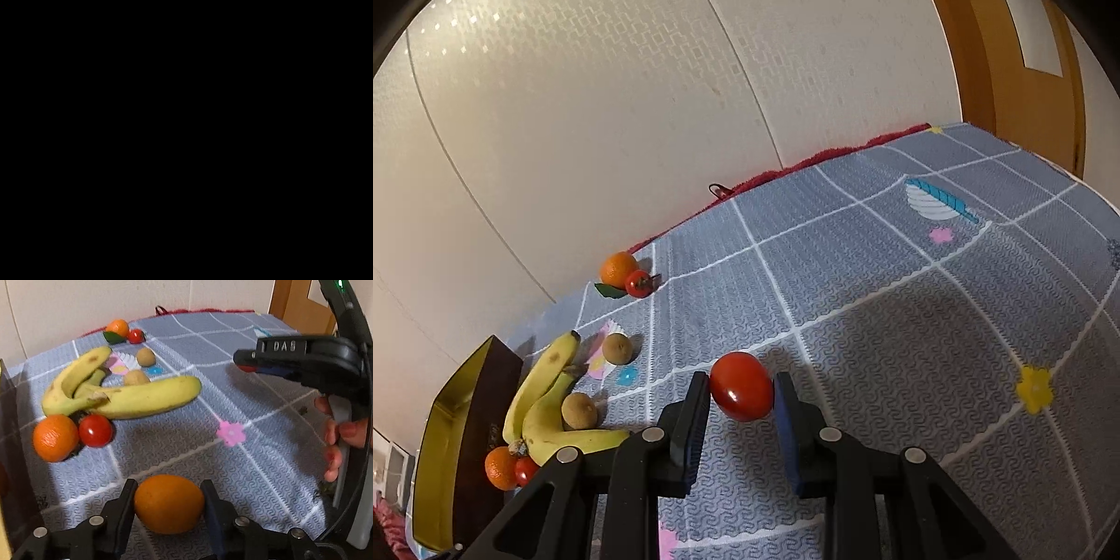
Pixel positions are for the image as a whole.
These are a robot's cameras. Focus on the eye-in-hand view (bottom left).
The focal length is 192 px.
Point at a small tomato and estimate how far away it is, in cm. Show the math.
Location: (95, 431)
Edge pixels: (96, 414), (96, 448)
Span in pixels = 448 - 414 = 34 px
True span ≈ 2.8 cm
Distance = focal length · true span / span in pixels = 192 · 2.8 / 34 = 15.8 cm
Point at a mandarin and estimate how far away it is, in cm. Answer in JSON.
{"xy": [56, 437], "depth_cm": 12.8}
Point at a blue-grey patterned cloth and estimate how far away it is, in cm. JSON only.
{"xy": [263, 465], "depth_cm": 15.4}
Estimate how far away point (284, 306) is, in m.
0.552
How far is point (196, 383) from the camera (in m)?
0.186
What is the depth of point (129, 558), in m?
0.106
